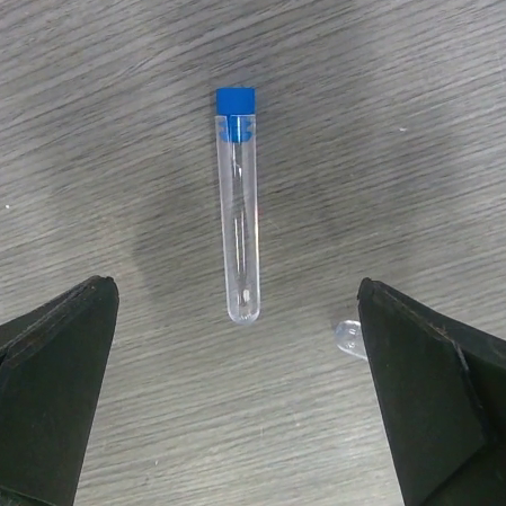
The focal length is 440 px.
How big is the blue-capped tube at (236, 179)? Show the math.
Real size: about 8.8 cm
Endpoints: (235, 88), (240, 323)
Apparent size = sqrt((240 - 235)^2 + (323 - 88)^2) = 235 px
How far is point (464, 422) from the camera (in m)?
0.081
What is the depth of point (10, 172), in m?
0.161
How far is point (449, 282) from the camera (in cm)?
16.7
